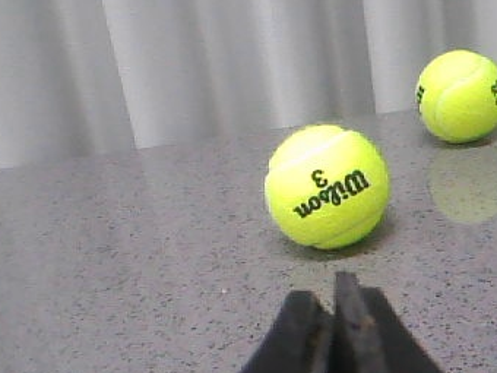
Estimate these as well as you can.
How wide do my fingers need to spread to hold the ball near <326, 183>, in centimetres? No need to be exact.
Somewhere near 7 cm.
